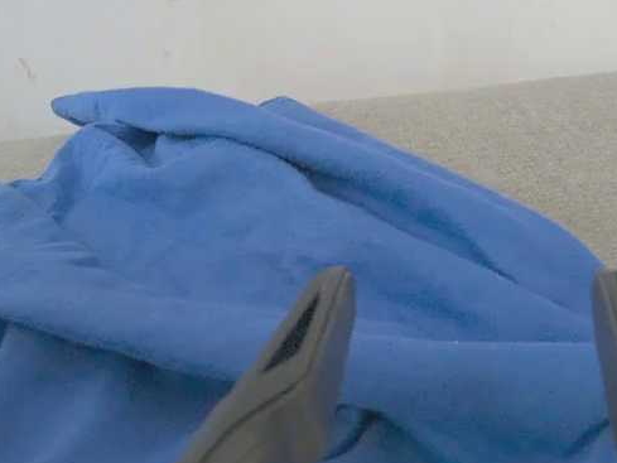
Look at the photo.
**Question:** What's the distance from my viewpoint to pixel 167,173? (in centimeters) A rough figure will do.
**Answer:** approximately 31 centimeters

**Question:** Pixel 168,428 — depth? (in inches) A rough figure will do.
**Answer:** approximately 7 inches

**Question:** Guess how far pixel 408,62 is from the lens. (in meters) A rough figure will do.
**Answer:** approximately 0.54 meters

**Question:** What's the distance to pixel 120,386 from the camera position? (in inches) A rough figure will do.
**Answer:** approximately 7 inches

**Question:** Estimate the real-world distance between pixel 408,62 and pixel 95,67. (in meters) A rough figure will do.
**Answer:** approximately 0.25 meters

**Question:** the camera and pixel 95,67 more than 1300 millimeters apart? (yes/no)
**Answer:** no

